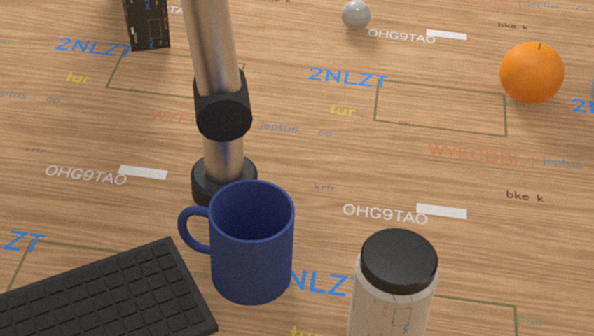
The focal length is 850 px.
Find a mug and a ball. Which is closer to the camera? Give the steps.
Mug: pixel (245, 260), depth ~ 81.8 cm
Ball: pixel (356, 15), depth ~ 119.2 cm
Compare the depths: 81.8 < 119.2
Closer: mug
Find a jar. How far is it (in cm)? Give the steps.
Pixel: (393, 285)
Opposite edges: (354, 279), (435, 290)
Apparent size = sqrt((435 - 354)**2 + (290 - 279)**2) = 82 px
Actual size ~ 7.3 cm
Distance = focal length * actual size / apparent size = 850 * 7.3 / 82 = 75.7 cm
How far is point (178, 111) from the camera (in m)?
1.081
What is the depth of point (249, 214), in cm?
89.2
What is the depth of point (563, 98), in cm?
113.1
